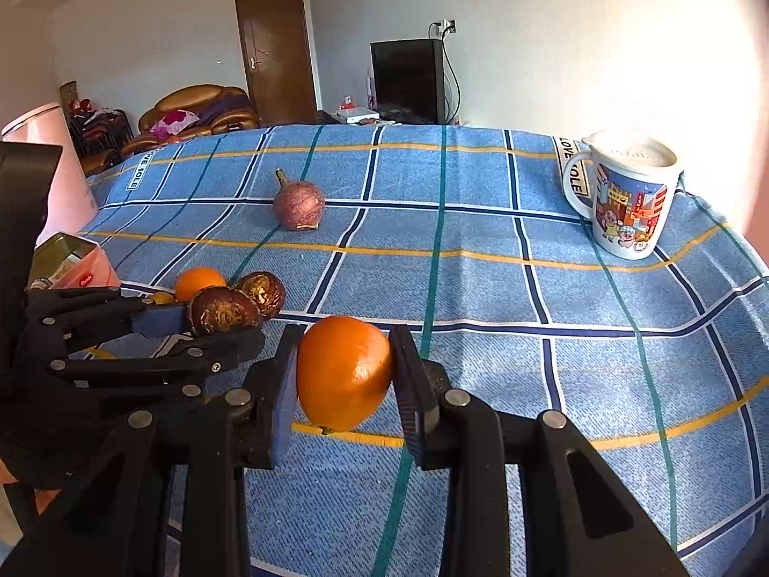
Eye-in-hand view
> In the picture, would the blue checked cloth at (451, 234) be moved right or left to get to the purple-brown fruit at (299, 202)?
left
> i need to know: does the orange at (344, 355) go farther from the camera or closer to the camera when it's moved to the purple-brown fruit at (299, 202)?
farther
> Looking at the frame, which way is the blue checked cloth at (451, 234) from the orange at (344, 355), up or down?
up
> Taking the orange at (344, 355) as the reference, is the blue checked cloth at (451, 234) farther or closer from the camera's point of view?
farther
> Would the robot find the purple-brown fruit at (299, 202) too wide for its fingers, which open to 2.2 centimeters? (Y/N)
Y
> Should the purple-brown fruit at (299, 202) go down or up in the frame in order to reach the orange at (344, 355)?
down
